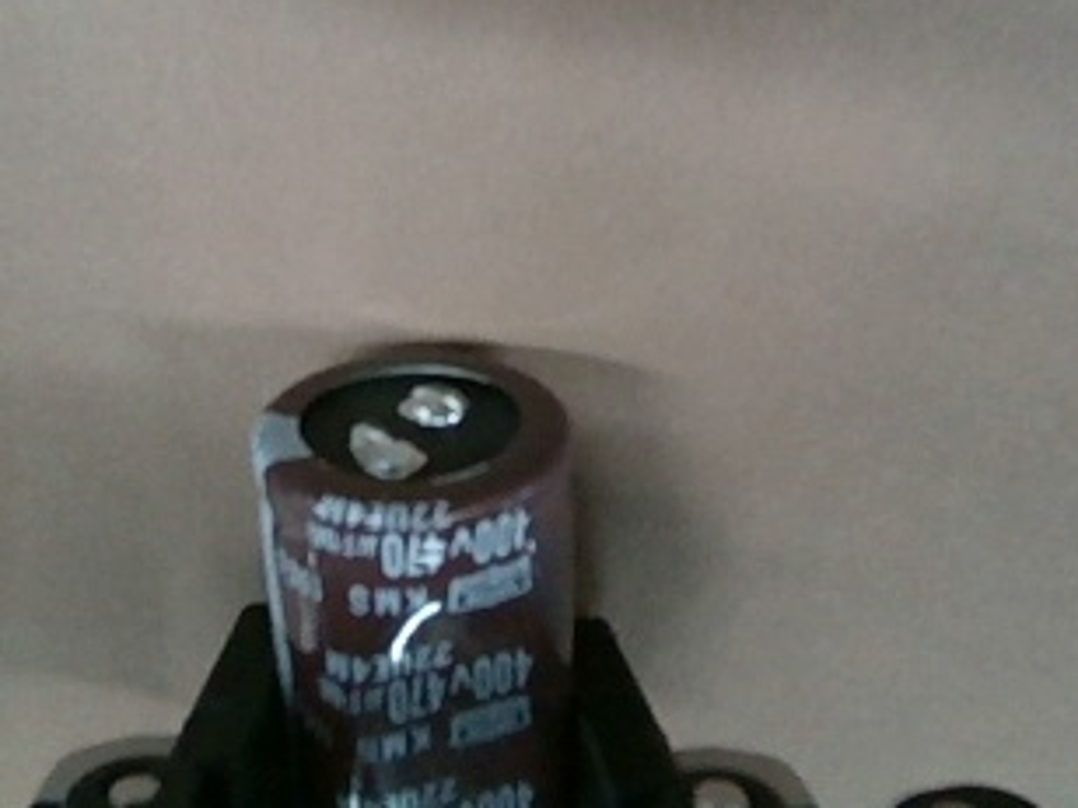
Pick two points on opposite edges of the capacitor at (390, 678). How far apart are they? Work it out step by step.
Real span ≈ 2.7 cm
Edge pixels: (282, 689), (568, 662)
Apparent span = √((568 - 282)² + (689 - 662)²) = 287 px
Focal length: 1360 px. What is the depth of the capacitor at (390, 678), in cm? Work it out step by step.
Depth = focal length · real span / apparent span = 1360 · 2.7 / 287 = 12.8 cm
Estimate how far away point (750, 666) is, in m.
0.158
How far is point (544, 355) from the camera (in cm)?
14.5
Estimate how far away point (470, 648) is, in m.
0.121
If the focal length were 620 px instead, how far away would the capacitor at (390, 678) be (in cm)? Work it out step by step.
Depth = focal length · real span / apparent span = 620 · 2.7 / 287 = 5.8 cm
